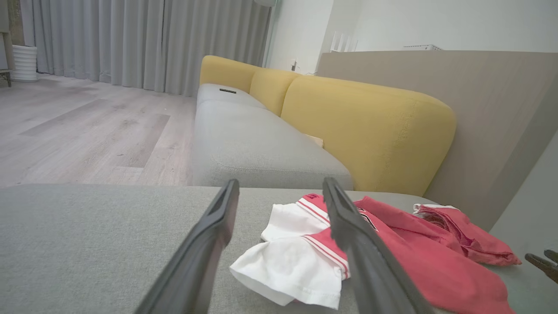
Operator: What distance separates pixel (x=83, y=92) from the camera? I need it in meters. Leave out the unit.
Robot: 2.25
Operator: Ranking pixel (x=130, y=79) and pixel (x=418, y=107) by distance from the camera, which comes out farther?
Robot: pixel (x=130, y=79)
Operator: depth from camera for pixel (x=143, y=108)
I need it in meters. Leave out the unit.
Robot: 2.23
Operator: Roughly how far is pixel (x=130, y=79) from pixel (x=143, y=108) in the actual scene? I need it in meters. Leave out the unit.
Robot: 1.31
Operator: How far is pixel (x=205, y=106) from me, looking through this camera? I need it in meters. Leave out the unit.
Robot: 1.33
